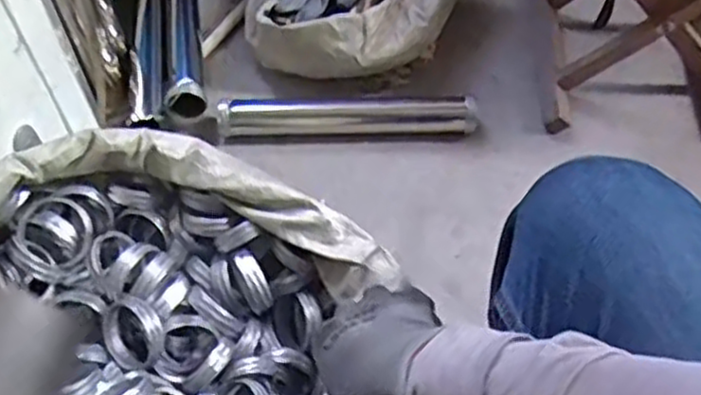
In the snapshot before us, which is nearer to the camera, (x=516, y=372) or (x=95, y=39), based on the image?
(x=516, y=372)

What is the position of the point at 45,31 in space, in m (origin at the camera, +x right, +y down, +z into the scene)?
(-0.280, -0.153, 0.699)

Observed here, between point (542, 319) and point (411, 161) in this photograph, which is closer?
point (542, 319)

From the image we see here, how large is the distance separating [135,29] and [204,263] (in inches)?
24.92

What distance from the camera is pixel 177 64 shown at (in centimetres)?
109.9

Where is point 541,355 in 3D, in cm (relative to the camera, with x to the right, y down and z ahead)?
(10.4, 8.6, 41.3)

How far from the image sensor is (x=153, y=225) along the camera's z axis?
0.664m

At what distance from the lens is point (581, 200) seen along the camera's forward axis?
470mm

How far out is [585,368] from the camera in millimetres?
394

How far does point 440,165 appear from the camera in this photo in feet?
3.481

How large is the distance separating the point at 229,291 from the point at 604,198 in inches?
12.84

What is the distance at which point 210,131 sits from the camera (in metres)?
1.075

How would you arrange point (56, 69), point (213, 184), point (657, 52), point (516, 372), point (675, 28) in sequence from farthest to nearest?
point (657, 52), point (675, 28), point (56, 69), point (213, 184), point (516, 372)

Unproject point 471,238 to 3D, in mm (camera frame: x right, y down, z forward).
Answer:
(163, 55, 1026)

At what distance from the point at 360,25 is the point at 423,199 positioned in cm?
25.8

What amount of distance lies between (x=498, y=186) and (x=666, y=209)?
23.64 inches

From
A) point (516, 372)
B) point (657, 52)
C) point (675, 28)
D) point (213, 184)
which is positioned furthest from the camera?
point (657, 52)

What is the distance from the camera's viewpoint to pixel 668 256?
0.439 m

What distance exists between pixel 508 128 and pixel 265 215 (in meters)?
0.586

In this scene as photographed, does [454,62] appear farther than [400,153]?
Yes

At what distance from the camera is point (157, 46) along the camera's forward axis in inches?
44.54

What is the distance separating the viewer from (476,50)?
3.936 feet

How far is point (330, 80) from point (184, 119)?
0.771 ft
